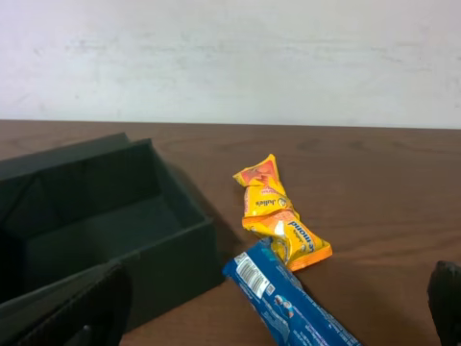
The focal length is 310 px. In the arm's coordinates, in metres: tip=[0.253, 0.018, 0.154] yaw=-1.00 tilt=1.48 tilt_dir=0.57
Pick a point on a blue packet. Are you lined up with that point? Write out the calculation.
Blue packet: at (301, 325)
Going straight down, the gripper lands: below the image
Error right in the image: about 0.013 m
Error up in the image: about 0.071 m
Image right, in the arm's axes = (cos(yaw), sin(yaw)) = (cos(-1.00), sin(-1.00)) = (0.540, -0.841)
Image up, in the arm's axes = (-sin(yaw), cos(yaw)) = (0.841, 0.540)
Move = error right * image right + error up * image up = 0.013 * (0.540, -0.841) + 0.071 * (0.841, 0.540) = (0.067, 0.027) m
Goal = tip + move = (0.253, 0.018) + (0.067, 0.027) = (0.320, 0.045) m
Length of the move = sqrt(0.067^2 + 0.027^2) = 0.072 m
Lined up (within 0.02 m)? 0.072 >= 0.02, so no
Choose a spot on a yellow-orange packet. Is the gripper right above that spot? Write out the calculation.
Yellow-orange packet: at (271, 219)
Going straight down, the gripper lands: below the image
Error right in the image: about -0.009 m
Error up in the image: about 0.189 m
Image right, in the arm's axes = (cos(yaw), sin(yaw)) = (cos(-1.00), sin(-1.00)) = (0.540, -0.841)
Image up, in the arm's axes = (-sin(yaw), cos(yaw)) = (0.841, 0.540)
Move = error right * image right + error up * image up = -0.009 * (0.540, -0.841) + 0.189 * (0.841, 0.540) = (0.154, 0.110) m
Goal = tip + move = (0.253, 0.018) + (0.154, 0.110) = (0.407, 0.128) m
Length of the move = sqrt(0.154^2 + 0.110^2) = 0.189 m
Lined up (within 0.02 m)? 0.189 >= 0.02, so no
